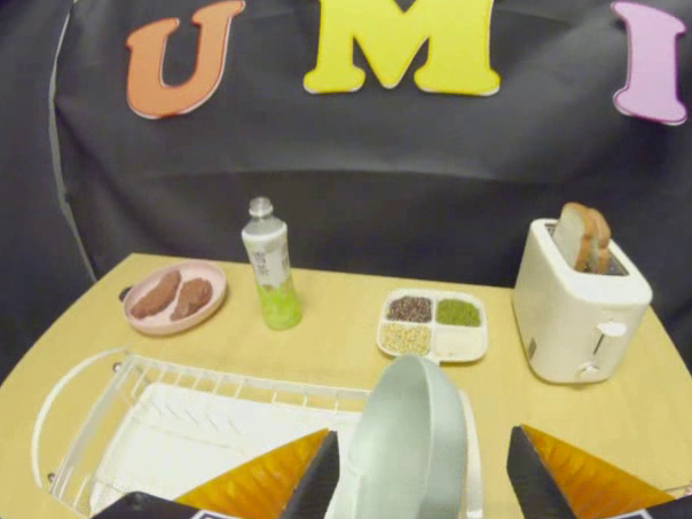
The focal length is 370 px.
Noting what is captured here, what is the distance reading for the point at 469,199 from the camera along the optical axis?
2.163 feet

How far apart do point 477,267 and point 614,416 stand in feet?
1.443

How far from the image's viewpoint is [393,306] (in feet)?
1.945

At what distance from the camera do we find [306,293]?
663 mm

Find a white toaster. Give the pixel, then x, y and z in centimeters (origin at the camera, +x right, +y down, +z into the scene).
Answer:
[581, 312], at (26.8, 6.7, 35.9)

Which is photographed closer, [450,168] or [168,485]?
[168,485]

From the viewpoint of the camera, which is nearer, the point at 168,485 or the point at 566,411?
the point at 168,485

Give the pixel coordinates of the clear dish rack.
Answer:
(142, 432)

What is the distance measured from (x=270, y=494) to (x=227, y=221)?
783 millimetres

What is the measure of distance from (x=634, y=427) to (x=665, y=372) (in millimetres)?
162

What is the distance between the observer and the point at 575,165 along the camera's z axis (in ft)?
1.863

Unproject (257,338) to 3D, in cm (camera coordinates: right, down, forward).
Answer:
(-14.0, 13.4, 54.6)

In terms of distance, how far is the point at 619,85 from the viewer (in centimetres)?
46.0

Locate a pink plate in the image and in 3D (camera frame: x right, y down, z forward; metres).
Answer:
[177,297], at (-0.325, 0.072, 0.645)

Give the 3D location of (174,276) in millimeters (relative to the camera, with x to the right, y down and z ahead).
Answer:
(-349, 30, 687)

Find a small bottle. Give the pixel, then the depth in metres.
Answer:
(270, 264), 0.521 metres

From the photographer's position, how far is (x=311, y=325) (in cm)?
57.3

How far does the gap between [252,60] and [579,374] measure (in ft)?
2.762

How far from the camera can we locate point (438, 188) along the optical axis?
0.664m

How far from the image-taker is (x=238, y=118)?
0.686m

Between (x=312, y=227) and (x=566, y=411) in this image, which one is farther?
(x=312, y=227)
